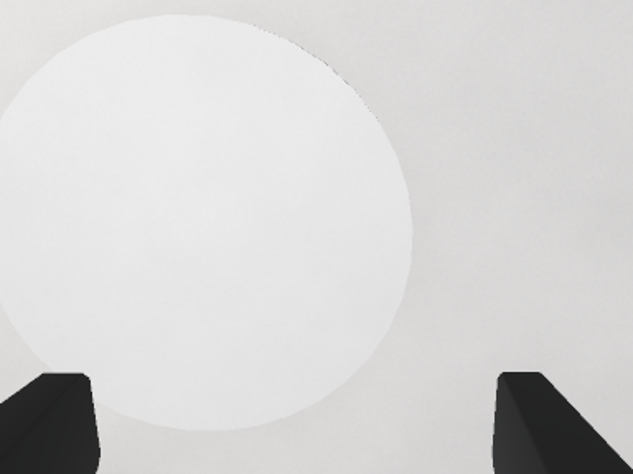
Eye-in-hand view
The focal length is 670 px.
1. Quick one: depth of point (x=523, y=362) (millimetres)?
168 mm
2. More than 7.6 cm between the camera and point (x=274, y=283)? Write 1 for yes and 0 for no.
1
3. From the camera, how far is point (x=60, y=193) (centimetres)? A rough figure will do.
16 cm
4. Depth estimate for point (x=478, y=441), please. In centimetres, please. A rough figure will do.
17 cm
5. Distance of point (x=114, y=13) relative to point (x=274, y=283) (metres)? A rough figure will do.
0.07 m
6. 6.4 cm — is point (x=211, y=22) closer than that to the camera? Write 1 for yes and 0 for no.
0
